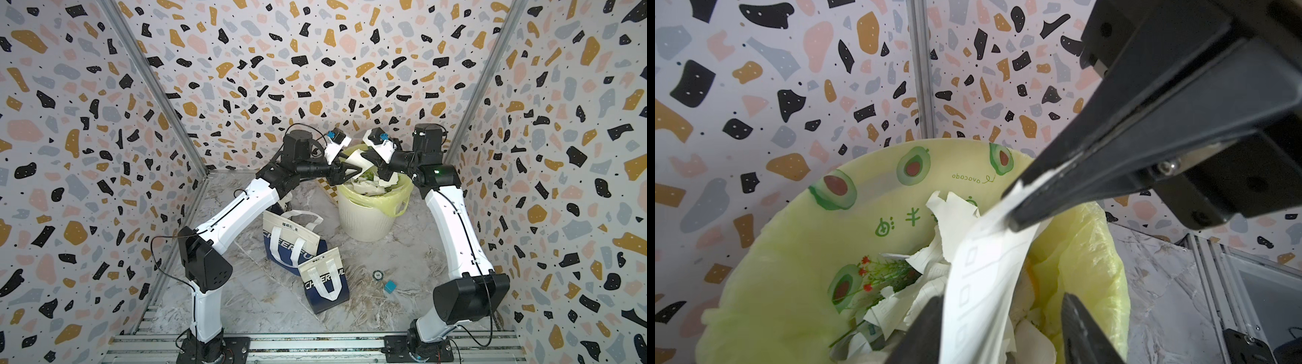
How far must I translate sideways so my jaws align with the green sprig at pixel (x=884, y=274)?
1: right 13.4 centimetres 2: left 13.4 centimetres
2
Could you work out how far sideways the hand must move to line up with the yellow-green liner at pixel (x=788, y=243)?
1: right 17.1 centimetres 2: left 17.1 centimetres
2
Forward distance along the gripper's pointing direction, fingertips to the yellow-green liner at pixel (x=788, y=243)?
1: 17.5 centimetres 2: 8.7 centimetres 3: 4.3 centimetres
2
